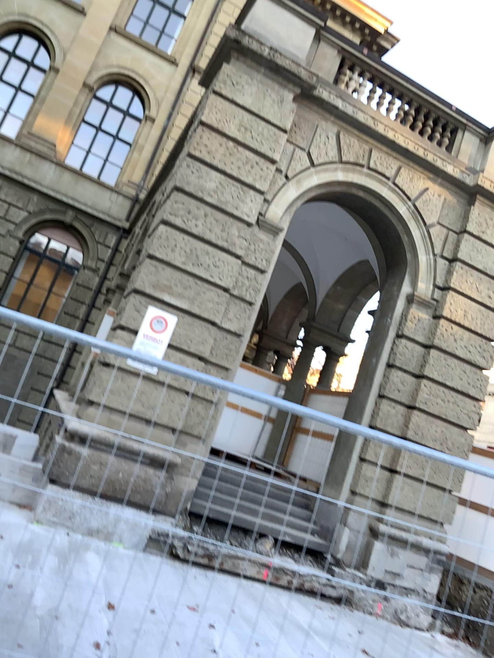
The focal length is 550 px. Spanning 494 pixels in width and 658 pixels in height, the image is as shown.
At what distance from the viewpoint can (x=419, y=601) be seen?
88.7 inches

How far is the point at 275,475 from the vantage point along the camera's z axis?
228 centimetres

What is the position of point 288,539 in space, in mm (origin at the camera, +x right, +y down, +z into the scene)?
(170, 883, 2230)

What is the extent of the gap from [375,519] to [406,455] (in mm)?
297

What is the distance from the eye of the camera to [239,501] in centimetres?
222

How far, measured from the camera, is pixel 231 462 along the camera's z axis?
7.41 ft

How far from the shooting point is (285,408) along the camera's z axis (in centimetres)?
226

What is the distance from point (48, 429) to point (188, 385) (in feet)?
1.87

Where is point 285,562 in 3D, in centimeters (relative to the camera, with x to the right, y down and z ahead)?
(16, 96, 220)

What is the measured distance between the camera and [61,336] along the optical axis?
7.28ft

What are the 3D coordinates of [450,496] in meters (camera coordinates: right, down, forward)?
(0.88, 0.75, 2.37)

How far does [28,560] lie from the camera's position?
2.08m

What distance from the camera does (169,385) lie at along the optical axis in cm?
226

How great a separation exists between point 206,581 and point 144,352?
0.95m

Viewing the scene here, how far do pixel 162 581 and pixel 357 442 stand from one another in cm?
97

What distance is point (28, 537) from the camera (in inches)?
81.3
